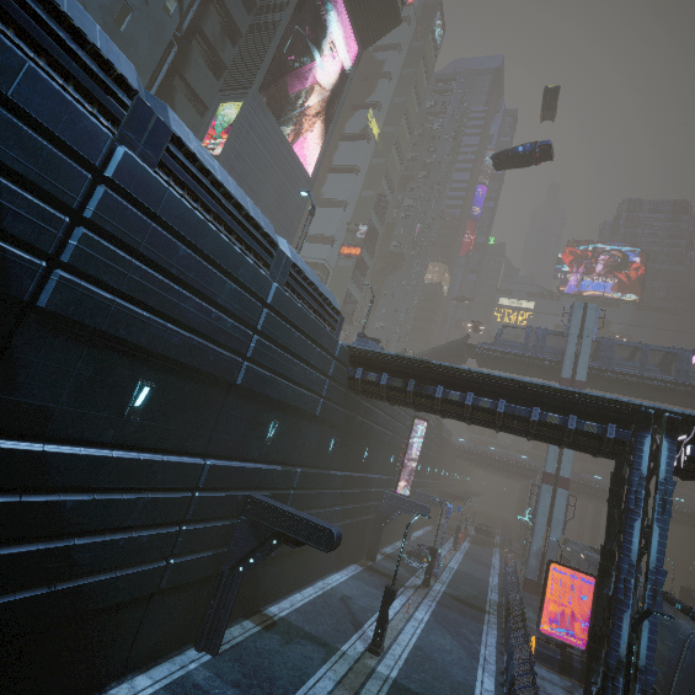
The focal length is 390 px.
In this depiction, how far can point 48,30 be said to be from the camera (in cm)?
709

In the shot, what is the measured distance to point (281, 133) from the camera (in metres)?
28.8

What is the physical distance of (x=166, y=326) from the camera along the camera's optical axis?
9.64m

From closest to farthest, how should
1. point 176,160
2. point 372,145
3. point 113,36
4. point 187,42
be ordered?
1. point 176,160
2. point 113,36
3. point 187,42
4. point 372,145

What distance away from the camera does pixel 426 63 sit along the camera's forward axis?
67.4 metres

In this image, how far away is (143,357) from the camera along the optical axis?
9466 mm

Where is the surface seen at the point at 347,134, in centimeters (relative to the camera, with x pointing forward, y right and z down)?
(6105, 4, -3317)

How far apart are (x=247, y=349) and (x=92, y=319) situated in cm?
511

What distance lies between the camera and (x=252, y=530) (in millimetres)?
13415

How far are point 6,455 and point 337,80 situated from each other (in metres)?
40.2

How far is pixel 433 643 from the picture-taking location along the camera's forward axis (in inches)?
726

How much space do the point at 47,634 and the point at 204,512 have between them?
4243 mm

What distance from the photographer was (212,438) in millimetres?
12138

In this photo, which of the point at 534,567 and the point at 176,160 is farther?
the point at 534,567

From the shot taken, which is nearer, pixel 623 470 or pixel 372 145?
pixel 623 470

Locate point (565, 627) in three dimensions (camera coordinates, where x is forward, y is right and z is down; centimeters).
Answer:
(2693, 1497, 1925)

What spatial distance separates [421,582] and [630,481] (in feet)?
59.5

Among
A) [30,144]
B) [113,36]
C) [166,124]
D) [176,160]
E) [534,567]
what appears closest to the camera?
[30,144]

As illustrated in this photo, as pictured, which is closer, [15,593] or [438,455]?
[15,593]

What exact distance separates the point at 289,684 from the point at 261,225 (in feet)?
48.0

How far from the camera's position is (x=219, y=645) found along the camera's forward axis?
42.3 ft

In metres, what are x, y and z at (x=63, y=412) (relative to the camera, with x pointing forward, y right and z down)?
(8.06, -5.73, 1.31)

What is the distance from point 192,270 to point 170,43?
21.6 metres
